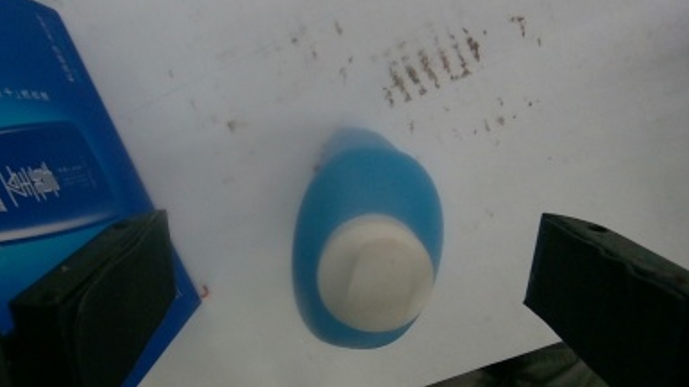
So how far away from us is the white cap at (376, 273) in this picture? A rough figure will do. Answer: 11 centimeters, roughly.
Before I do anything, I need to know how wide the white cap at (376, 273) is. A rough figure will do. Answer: I'd say 3 centimeters.
